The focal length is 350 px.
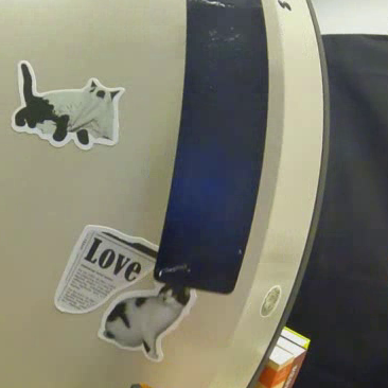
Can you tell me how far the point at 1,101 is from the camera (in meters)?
0.15

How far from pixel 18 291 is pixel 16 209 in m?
0.05

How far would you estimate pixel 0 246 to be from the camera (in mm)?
154

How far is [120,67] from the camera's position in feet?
0.62

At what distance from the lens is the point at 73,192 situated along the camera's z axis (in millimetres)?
176

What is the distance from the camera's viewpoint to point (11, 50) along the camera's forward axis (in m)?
0.15

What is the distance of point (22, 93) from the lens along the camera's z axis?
0.515 feet

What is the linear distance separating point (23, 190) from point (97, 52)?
0.10 metres

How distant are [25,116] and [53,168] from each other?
0.04m

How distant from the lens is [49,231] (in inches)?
6.66

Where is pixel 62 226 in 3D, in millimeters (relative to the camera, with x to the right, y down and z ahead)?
(-71, 20, 173)

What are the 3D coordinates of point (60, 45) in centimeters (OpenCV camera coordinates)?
(-6.5, -9.8, 16.7)

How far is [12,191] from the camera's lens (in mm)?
157

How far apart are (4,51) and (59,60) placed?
31mm
